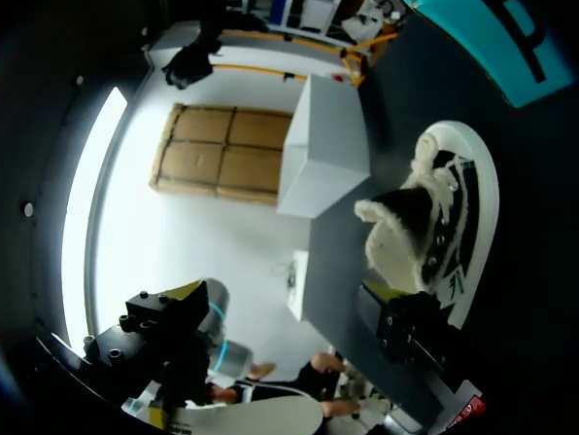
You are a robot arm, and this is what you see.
Nearer to camera: pixel <141, 155>, or pixel <296, 150>? pixel <296, 150>
How far from the camera would you say pixel <249, 131> is? (Unit: cm) Digits only. 153.0
Determine whether pixel <351, 343> is positioned farther from the camera than pixel <354, 178>. (Y/N) N
Where along the depth axis is pixel <313, 283>, counting from the camera? (Unit: cm) Digits only. 66.4
Would you say pixel <265, 278> lies more than 60 centimeters from where the camera is? (Y/N) Y
